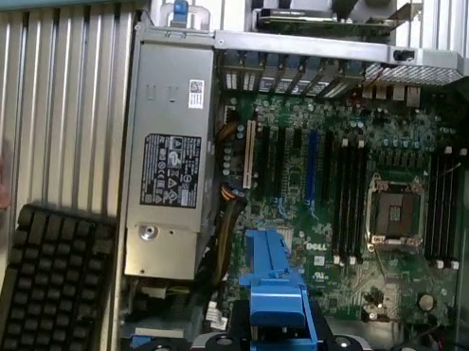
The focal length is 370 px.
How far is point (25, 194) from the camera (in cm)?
49.7
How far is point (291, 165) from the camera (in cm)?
48.6
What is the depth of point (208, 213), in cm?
38.6
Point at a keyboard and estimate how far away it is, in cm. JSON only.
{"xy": [48, 300], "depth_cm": 46.2}
